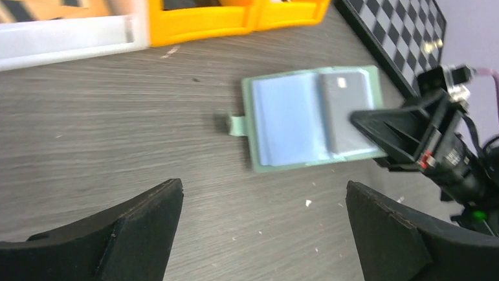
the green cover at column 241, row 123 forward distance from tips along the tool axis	5.5 in
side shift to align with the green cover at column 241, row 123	Left: 1.0 in
